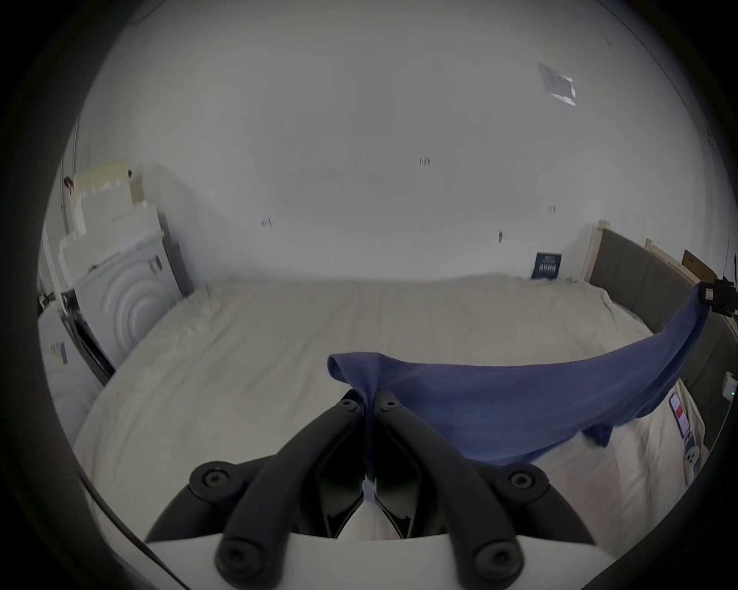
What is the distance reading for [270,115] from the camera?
58.9cm

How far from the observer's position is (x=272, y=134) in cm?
63.1

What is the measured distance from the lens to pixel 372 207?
0.768 m

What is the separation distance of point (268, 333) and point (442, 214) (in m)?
0.724

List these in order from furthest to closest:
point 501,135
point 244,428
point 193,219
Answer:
point 193,219 → point 501,135 → point 244,428

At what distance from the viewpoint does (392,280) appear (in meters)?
0.895

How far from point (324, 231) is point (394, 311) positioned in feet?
1.411

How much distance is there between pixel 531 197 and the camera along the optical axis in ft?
2.211

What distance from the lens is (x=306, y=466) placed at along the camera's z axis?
0.164ft

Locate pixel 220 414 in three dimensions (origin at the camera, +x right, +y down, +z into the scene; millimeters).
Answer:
(-311, 247, 340)

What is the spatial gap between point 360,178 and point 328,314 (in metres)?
0.496

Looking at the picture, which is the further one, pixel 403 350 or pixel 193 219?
pixel 193 219

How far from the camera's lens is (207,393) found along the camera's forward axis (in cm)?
38.0

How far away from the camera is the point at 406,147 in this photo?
0.646 metres

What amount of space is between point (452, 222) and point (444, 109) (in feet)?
1.443

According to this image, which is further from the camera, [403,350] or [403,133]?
[403,133]

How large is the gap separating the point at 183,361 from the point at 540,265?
56.18 inches

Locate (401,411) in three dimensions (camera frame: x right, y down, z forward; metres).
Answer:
(0.014, 0.050, 0.084)

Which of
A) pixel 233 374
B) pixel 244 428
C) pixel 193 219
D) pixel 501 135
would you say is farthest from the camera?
pixel 193 219

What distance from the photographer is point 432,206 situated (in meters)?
0.747

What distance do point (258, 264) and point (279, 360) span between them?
60.1 centimetres

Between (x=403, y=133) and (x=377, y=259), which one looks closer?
(x=403, y=133)

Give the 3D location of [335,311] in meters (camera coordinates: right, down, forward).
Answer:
(-0.106, 0.048, 0.666)
